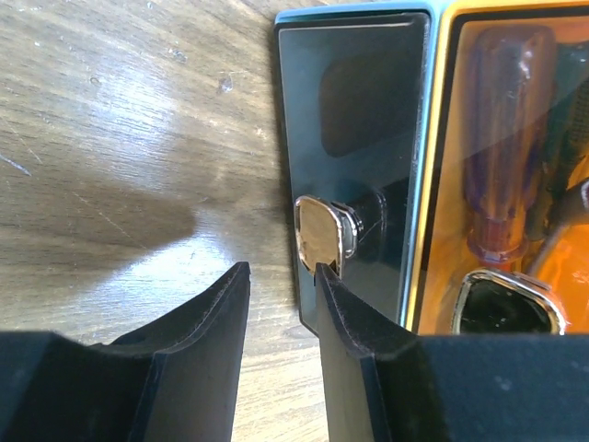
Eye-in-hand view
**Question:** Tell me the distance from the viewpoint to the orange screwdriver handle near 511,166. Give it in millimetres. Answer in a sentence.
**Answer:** The orange screwdriver handle near 511,166 is at a depth of 102 millimetres.

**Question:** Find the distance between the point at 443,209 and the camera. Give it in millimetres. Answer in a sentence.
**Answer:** The point at 443,209 is at a depth of 118 millimetres.

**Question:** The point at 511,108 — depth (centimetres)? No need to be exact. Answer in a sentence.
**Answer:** From the viewpoint of this photo, the point at 511,108 is 9 centimetres away.

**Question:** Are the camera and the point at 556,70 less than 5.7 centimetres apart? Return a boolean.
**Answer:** False

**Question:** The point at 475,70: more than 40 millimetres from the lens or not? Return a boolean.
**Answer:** True

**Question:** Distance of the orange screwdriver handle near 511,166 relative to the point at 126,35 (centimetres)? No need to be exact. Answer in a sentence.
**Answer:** The straight-line distance between the point at 126,35 and the orange screwdriver handle near 511,166 is 12 centimetres.

